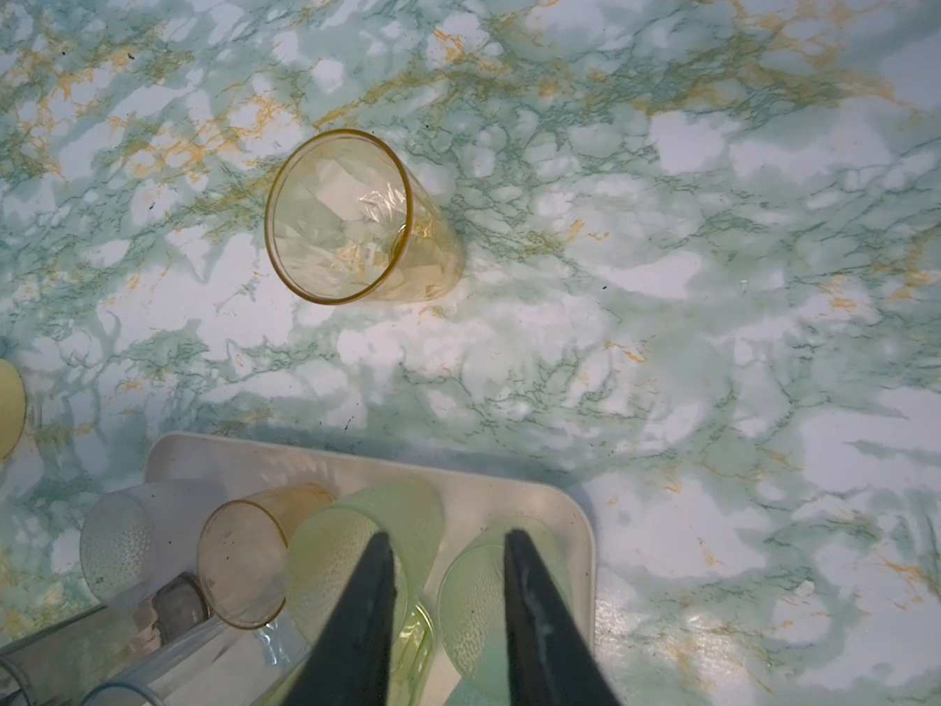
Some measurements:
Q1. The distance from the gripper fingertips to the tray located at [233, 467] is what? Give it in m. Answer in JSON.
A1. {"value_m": 0.366}

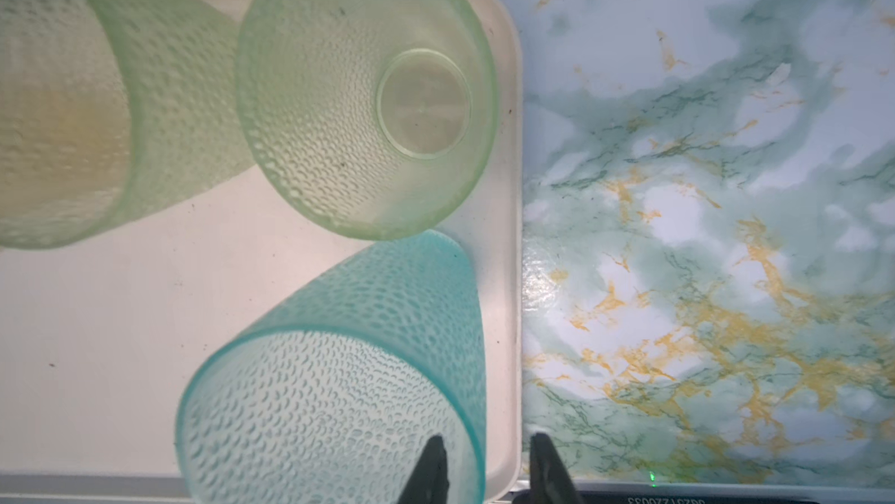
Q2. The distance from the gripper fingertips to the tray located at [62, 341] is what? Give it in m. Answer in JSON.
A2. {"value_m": 0.281}

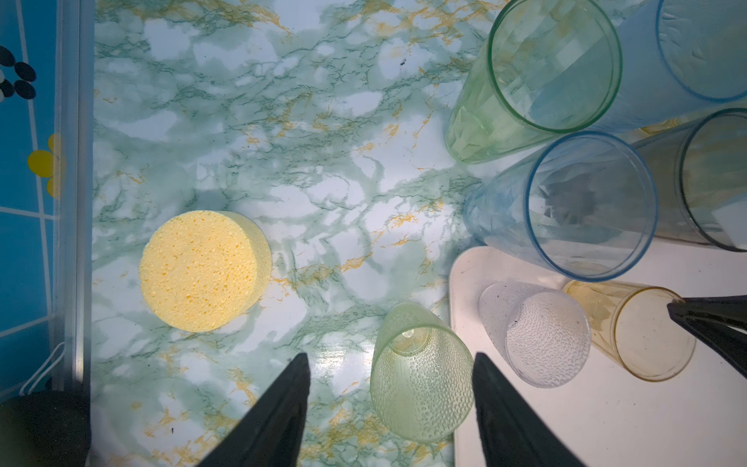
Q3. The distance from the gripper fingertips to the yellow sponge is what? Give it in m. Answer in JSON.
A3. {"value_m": 0.220}

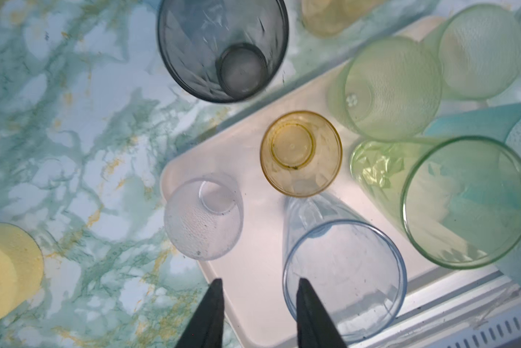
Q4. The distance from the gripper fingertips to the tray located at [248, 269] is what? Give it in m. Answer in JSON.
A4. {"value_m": 0.239}

